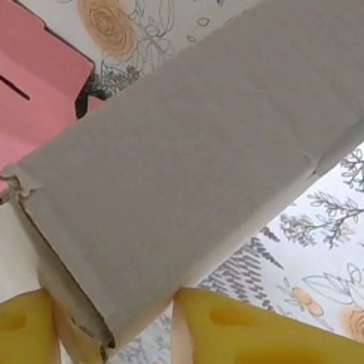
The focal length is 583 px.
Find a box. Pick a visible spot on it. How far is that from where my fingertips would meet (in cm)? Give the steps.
Where the fingertips would meet: pixel (120, 318), depth ≈ 9.3 cm
Box: pixel (257, 113), depth ≈ 9.7 cm
Ahead = object depth - fingertip depth = 9.7 - 9.3 = 0.4 cm
Right of the fingertips ≈ 2.3 cm
Down from the fingertips ≈ -3.3 cm
Distance = sqrt(ahead^2 + right^2 + down^2) = sqrt(0.4^2 + 2.3^2 + (-3.3)^2) = 4.0 cm
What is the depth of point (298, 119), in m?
0.098
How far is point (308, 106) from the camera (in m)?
0.100
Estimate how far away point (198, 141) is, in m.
0.092
